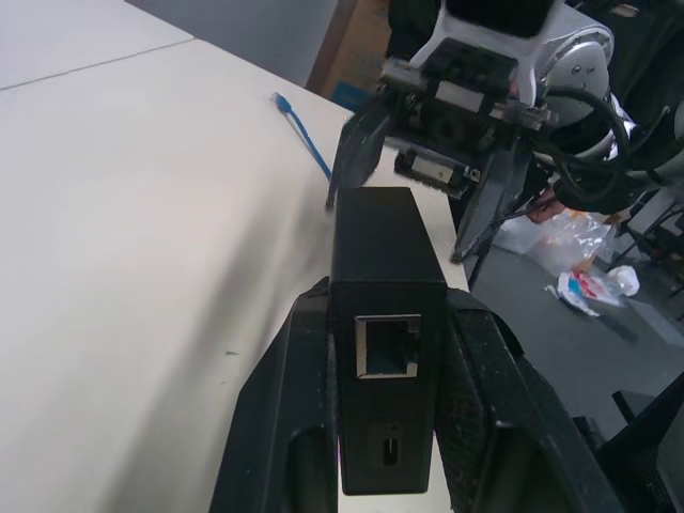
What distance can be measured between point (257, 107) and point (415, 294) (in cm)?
45.3

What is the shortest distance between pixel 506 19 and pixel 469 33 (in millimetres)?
15

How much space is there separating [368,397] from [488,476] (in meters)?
0.025

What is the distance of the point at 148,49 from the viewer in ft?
1.550

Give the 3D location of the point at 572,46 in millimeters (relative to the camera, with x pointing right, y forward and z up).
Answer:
(133, 242, 124)

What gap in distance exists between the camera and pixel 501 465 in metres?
0.060

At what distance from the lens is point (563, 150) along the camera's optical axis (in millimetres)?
311

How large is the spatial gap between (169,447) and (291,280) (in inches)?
5.00

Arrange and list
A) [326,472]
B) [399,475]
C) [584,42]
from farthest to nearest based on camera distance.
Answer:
1. [584,42]
2. [399,475]
3. [326,472]

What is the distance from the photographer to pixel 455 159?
0.187 metres

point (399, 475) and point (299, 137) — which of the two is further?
point (299, 137)

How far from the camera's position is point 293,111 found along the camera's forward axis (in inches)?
19.73

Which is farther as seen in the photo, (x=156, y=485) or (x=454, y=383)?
(x=156, y=485)

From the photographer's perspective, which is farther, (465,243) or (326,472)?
(465,243)

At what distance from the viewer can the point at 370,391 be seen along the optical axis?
0.259 feet

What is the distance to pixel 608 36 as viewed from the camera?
0.249 m

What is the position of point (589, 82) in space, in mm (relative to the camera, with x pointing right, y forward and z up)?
(156, 262, 111)

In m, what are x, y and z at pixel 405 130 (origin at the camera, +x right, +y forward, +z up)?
(0.028, 0.188, 0.057)

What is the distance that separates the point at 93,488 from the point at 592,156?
349mm

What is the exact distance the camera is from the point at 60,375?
16.4cm

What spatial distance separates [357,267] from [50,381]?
0.491 feet

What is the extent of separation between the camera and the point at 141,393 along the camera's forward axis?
172 mm

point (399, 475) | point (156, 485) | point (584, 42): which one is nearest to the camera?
point (399, 475)
